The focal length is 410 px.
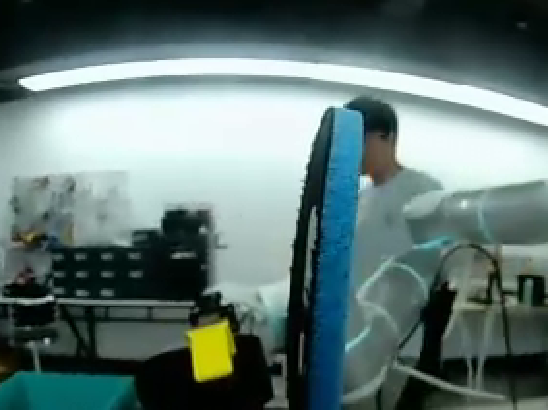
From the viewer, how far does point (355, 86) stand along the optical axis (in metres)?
3.44

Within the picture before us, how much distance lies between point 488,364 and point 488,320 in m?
0.73

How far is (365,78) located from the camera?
9.862 feet

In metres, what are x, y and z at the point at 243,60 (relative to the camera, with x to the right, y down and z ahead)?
(-0.246, -1.072, 2.890)

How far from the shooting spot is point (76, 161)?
10.743ft

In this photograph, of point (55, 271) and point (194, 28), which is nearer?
point (55, 271)

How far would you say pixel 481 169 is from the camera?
3402 mm

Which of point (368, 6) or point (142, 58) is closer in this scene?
point (142, 58)

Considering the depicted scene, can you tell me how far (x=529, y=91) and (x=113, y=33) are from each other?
3.53 metres

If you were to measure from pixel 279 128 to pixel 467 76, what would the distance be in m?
1.60

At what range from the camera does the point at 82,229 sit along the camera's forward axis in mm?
2904

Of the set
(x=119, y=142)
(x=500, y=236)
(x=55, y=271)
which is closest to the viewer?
(x=500, y=236)

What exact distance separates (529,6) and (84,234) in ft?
13.29

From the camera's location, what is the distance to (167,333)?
3162 mm

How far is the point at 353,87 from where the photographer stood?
3434 millimetres

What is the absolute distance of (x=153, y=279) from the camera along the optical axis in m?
2.81

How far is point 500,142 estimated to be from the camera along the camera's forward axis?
3.44 meters

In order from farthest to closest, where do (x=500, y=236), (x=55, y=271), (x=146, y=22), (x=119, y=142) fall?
1. (x=119, y=142)
2. (x=146, y=22)
3. (x=55, y=271)
4. (x=500, y=236)

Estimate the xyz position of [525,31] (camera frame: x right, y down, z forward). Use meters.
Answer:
(2.224, -1.792, 3.092)

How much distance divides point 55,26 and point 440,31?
3283 mm

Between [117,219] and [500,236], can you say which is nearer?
[500,236]

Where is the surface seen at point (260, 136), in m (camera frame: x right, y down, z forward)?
(-0.118, -0.568, 3.341)

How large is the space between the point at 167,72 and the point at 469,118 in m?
2.64
